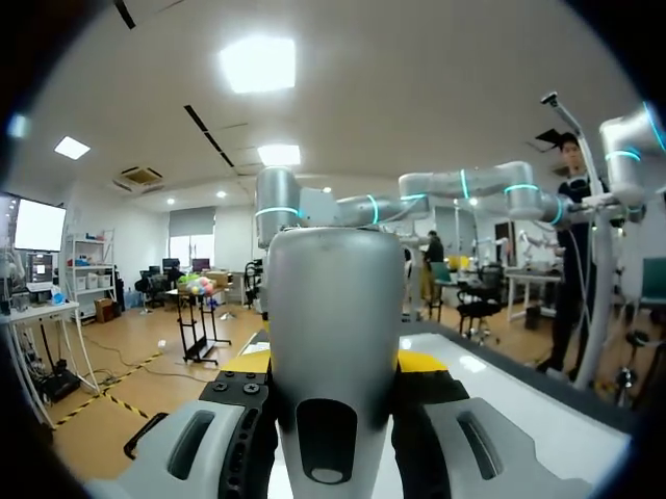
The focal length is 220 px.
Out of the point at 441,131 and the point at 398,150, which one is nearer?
the point at 441,131

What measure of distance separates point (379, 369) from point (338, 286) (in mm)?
34

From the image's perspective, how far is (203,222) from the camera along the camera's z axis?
4.47 meters

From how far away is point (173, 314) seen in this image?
131.93 inches

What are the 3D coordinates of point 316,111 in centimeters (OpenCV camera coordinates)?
(-23.9, -163.0, 207.5)

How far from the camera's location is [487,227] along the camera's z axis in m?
4.57

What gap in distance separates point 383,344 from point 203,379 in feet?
6.96

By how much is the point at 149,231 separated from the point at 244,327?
3.66 metres

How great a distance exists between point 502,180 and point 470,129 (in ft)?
8.28

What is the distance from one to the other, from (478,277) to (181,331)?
3630mm

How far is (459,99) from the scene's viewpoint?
5.341 feet

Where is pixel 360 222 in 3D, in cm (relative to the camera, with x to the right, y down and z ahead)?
(6.6, -10.0, 64.1)

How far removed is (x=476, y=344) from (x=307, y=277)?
644mm

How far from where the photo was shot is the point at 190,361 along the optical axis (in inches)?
68.71

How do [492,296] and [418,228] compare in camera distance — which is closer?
[492,296]

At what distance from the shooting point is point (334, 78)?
5.033 ft

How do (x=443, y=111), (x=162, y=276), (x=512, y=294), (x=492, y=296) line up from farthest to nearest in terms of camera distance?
(x=162, y=276) → (x=512, y=294) → (x=492, y=296) → (x=443, y=111)

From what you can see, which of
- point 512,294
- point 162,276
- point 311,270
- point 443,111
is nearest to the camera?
point 311,270

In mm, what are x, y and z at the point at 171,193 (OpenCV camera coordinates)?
(-3526, -1337, 3532)

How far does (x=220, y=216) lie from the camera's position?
4558 mm

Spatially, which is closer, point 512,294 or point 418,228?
point 512,294

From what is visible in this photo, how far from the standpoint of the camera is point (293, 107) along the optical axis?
1.96 meters

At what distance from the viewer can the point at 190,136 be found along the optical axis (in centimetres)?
204.3
